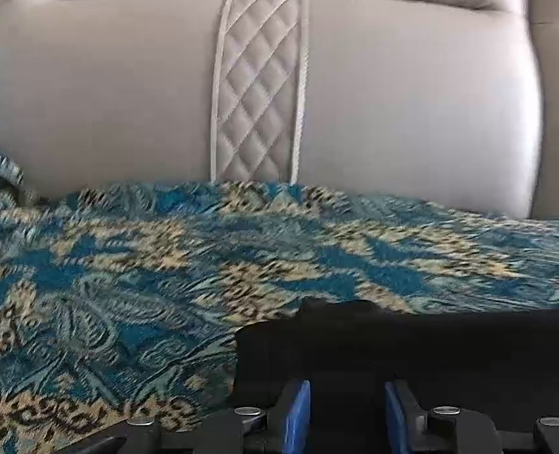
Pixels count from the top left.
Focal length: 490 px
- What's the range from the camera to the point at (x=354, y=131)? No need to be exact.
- Roughly 48 centimetres from the viewpoint.
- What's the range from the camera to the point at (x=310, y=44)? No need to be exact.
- Roughly 47 centimetres from the viewpoint.
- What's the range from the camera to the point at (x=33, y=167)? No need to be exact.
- Roughly 49 centimetres from the viewpoint.
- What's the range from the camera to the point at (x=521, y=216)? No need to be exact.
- Roughly 53 centimetres from the viewpoint.
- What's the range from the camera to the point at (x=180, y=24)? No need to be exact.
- Roughly 47 centimetres from the viewpoint.
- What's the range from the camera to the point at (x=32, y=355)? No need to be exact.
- Roughly 23 centimetres from the viewpoint.
